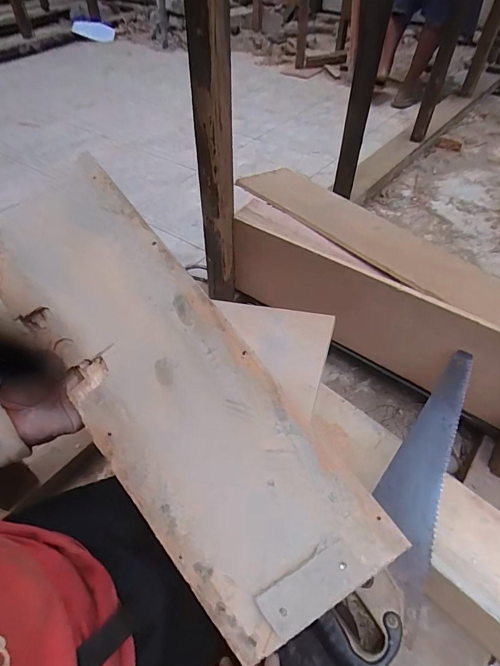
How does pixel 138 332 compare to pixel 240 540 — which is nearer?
pixel 240 540

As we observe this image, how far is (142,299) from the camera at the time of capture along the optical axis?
44.4 centimetres

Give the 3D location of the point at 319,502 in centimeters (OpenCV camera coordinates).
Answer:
(6.8, 17.0, 37.0)

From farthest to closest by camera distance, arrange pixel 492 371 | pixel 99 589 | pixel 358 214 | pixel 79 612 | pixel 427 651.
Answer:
pixel 358 214, pixel 492 371, pixel 427 651, pixel 99 589, pixel 79 612

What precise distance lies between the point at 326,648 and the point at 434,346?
51.3 cm

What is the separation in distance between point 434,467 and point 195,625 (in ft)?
1.260

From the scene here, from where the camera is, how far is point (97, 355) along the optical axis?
0.432 m

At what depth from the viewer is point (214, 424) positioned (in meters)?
0.402

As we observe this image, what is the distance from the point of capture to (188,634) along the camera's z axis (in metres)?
0.383

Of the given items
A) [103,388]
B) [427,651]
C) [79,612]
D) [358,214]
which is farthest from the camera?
[358,214]

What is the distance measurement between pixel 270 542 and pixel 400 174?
5.047 feet

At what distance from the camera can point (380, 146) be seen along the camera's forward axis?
67.33 inches

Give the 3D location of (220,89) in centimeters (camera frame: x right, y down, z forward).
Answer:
(-5.0, -39.3, 64.8)

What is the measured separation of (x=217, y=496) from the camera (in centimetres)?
38.5

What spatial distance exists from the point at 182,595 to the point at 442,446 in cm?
41.3

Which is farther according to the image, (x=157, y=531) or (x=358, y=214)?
(x=358, y=214)

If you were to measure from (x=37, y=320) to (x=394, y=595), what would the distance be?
22.47 inches

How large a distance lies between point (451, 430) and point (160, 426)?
17.24 inches

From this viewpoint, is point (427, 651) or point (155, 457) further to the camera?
point (427, 651)

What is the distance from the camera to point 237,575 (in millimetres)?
363

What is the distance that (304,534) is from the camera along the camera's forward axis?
364 millimetres

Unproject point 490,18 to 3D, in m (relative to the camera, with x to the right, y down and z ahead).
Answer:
(1.220, -1.592, 2.125)

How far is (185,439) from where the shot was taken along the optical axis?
0.401m
